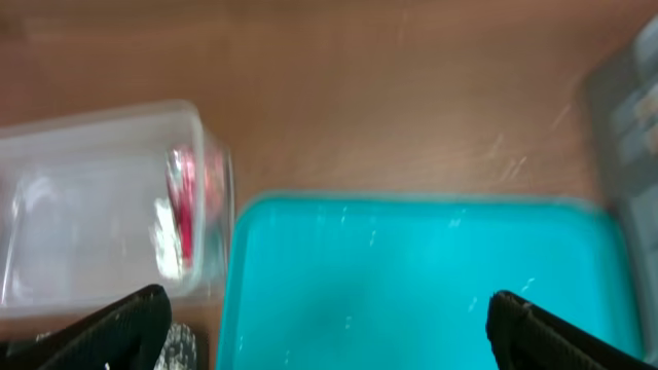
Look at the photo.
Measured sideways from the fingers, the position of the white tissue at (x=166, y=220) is 7 in to the left.
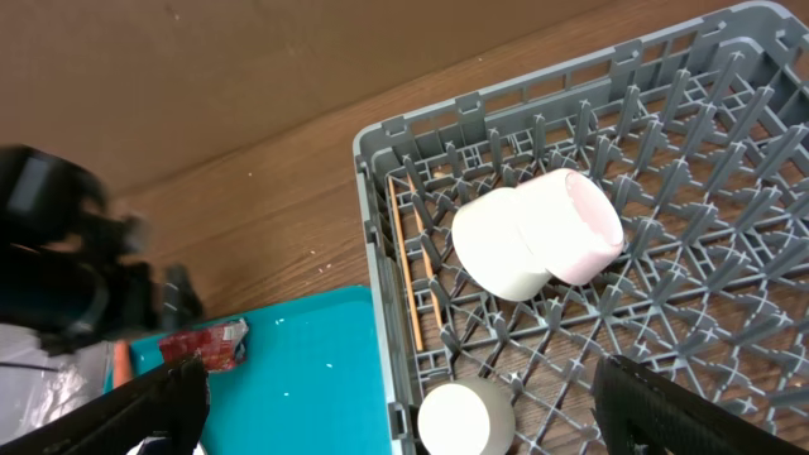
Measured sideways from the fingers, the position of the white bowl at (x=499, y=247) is 4 in to the right.
